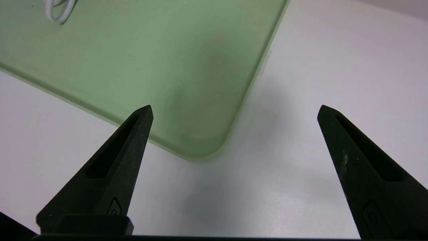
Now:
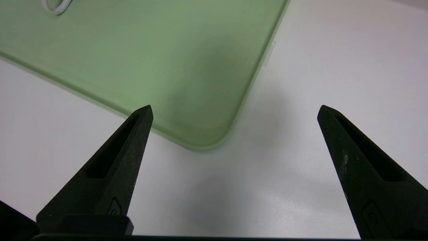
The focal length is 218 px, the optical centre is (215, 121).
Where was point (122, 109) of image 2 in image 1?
[115, 118]
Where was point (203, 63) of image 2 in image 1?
[198, 72]
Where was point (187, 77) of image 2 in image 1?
[182, 86]
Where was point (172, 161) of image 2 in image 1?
[168, 171]
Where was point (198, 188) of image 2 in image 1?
[194, 198]
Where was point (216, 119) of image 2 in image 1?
[211, 129]
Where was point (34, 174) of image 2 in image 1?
[30, 184]
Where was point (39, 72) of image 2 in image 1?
[33, 81]
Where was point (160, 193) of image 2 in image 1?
[157, 203]
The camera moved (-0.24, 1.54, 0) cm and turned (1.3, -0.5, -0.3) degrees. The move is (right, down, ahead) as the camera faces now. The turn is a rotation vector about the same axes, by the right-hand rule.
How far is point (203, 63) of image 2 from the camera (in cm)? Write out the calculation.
Same point in image 1: (198, 72)
Lens distortion: small
With the camera's turn undone = (198, 72) rotated by (-1.3, 0.5, 0.3) degrees = (200, 77)
Shift in y = 77 - 63 = 14 px
Pixels from centre = 77 - 121 = -44 px
Depth = (focal length × move down - pixels from centre × move ahead) / shift = (218 × 1.54 - (-44) × 0) / 14 = (335.72 - 0) / 14 = 335.72 / 14 = 24.0 cm
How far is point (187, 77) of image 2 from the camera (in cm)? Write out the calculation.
Same point in image 1: (182, 86)
Lens distortion: small
With the camera's turn undone = (182, 86) rotated by (-1.3, 0.5, 0.3) degrees = (184, 91)
Shift in y = 91 - 77 = 14 px
Pixels from centre = 91 - 121 = -30 px
Depth = (focal length × move down - pixels from centre × move ahead) / shift = (218 × 1.54 - (-30) × 0) / 14 = (335.72 - 0) / 14 = 335.72 / 14 = 24.0 cm
